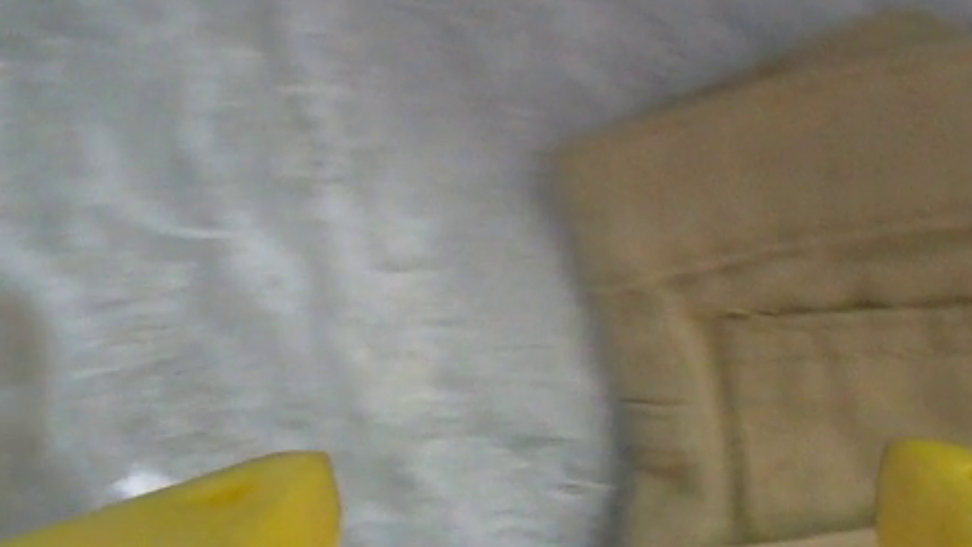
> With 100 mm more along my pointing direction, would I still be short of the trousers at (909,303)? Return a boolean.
false
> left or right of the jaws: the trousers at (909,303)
right
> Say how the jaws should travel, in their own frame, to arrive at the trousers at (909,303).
61 mm to the right, 25 mm down, 74 mm forward
